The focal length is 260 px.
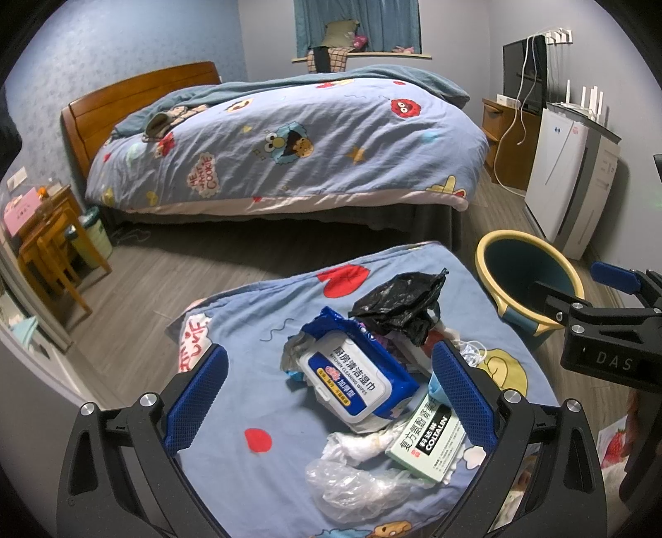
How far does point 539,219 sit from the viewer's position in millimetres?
849

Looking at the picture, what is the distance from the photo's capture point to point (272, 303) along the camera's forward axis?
1.338 ft

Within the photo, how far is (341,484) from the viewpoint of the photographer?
0.587 ft

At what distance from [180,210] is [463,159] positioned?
3.160 ft

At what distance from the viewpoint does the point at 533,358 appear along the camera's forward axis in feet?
0.935

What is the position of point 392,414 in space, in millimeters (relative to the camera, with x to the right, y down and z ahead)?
(66, 152, 240)

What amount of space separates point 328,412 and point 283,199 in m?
0.564

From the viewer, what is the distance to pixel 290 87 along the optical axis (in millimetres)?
694

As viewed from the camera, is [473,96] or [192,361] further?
[473,96]

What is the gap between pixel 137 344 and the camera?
0.637m

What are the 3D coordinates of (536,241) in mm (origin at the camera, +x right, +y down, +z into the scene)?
(469, -73, 442)

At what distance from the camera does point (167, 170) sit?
78.2cm

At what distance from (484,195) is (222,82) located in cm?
291.8

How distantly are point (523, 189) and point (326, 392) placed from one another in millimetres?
1655

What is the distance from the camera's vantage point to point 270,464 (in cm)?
23.3

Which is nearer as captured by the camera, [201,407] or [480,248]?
[201,407]

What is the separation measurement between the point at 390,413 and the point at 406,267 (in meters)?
0.276

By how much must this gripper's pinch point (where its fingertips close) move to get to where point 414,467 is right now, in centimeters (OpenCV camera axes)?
(8.3, 15.9, 6.0)

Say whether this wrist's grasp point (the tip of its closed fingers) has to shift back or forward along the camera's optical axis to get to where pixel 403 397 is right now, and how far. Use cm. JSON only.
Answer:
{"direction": "forward", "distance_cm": 11.1}

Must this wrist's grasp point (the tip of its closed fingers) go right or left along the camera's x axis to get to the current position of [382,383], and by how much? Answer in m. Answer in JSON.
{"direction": "right", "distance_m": 0.053}

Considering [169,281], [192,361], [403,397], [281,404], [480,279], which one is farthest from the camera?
[169,281]

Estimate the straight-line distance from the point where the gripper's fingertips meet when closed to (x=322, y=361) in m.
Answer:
0.147

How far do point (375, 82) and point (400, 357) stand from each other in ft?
2.351

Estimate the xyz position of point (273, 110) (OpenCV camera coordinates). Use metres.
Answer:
(-0.166, -0.470, 0.612)

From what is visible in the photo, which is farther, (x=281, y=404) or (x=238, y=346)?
(x=238, y=346)

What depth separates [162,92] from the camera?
1403mm

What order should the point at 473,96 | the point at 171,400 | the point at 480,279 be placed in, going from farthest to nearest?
the point at 473,96, the point at 480,279, the point at 171,400
